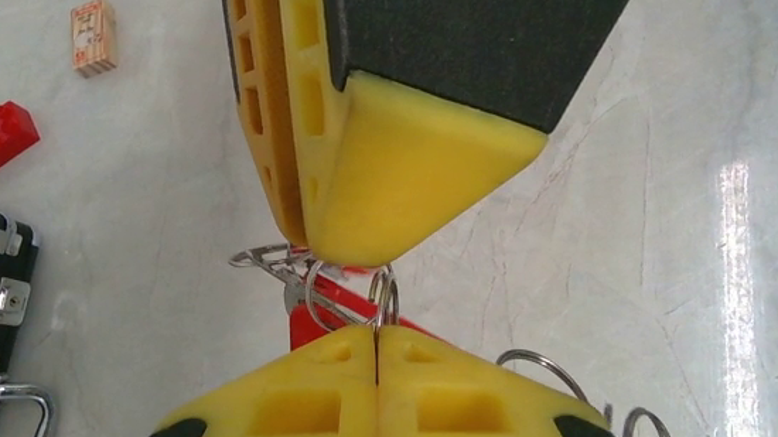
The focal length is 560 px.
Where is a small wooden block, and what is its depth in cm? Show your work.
Location: (92, 19)
Endpoints: (73, 38), (115, 37)
Size in the image = √((115 − 73)² + (38 − 37)²) = 42 px
True size ≈ 3.1 cm
Depth = focal length × true size ÷ size in the image = 560 × 3.1 ÷ 42 = 41.3 cm
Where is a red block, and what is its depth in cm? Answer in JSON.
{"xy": [2, 133], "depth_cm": 40.2}
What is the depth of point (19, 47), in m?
0.457
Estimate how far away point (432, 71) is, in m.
0.073
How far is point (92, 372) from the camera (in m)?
0.340
